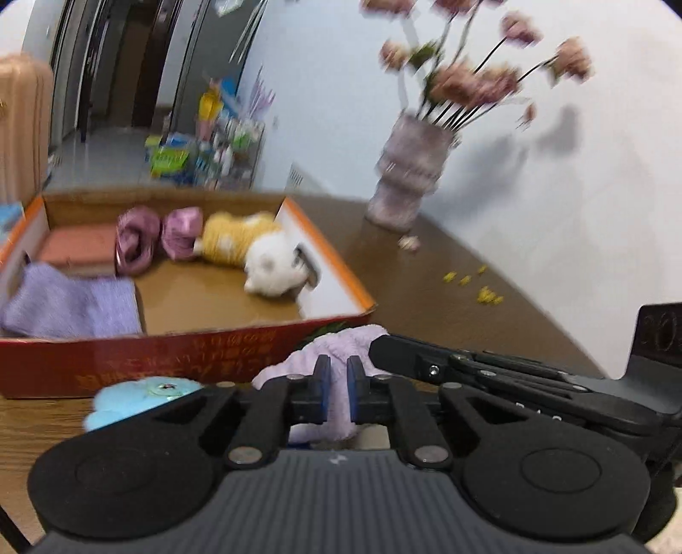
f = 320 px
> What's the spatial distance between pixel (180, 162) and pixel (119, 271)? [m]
2.454m
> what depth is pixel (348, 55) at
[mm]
1083mm
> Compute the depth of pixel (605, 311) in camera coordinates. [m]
0.457m
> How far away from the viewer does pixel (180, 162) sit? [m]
2.242m
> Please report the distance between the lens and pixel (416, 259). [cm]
55.4cm
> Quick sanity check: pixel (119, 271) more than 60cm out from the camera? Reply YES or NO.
NO
